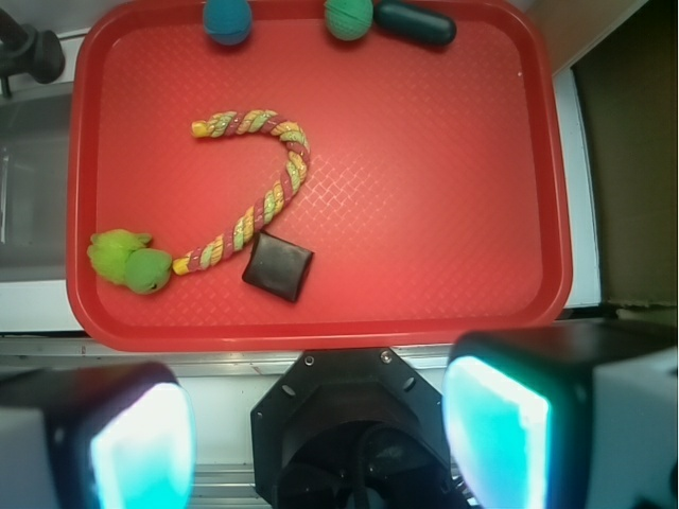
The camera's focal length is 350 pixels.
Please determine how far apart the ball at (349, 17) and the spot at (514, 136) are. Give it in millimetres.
~171 mm
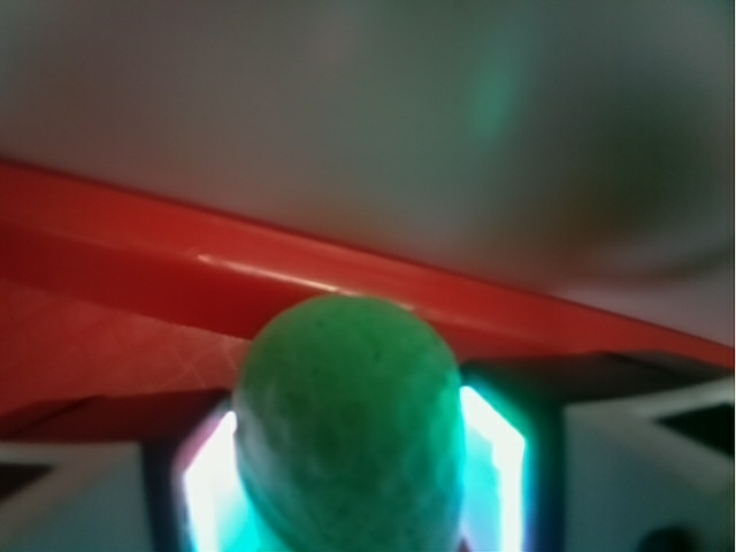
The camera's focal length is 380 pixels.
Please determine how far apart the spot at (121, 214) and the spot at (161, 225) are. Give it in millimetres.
~8 mm
